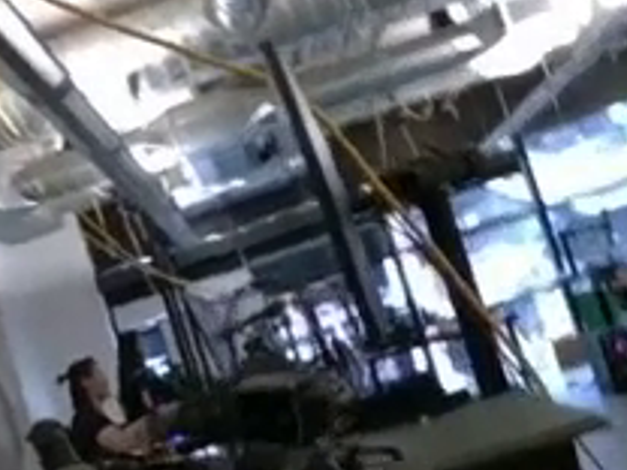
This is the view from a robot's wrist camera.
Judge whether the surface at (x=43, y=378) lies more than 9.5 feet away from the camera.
yep

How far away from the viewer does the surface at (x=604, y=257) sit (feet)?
19.4 feet

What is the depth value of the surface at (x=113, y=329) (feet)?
18.1 feet

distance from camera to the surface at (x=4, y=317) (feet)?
17.9 feet

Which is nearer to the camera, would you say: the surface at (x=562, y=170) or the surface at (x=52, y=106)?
the surface at (x=52, y=106)

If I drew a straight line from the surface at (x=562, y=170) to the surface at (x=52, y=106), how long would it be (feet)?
11.0 feet

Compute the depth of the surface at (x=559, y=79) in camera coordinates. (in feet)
19.7 feet

